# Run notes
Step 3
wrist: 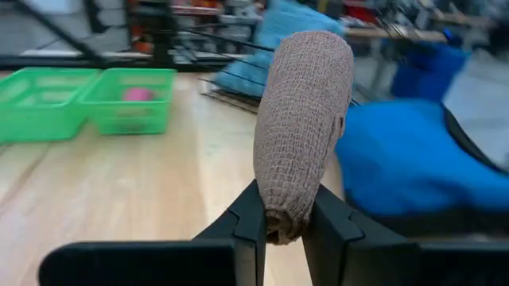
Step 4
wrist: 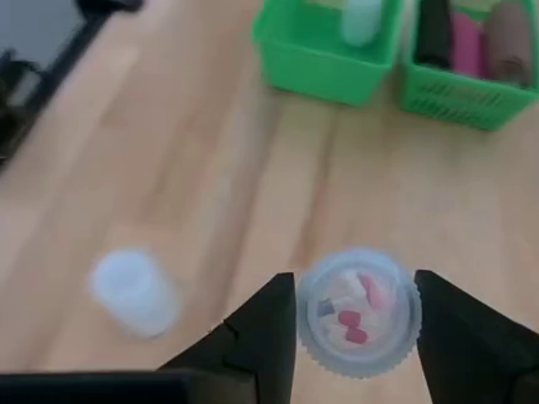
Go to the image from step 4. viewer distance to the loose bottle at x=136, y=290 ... 194 millimeters.
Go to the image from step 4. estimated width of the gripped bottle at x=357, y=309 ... 27 millimeters.
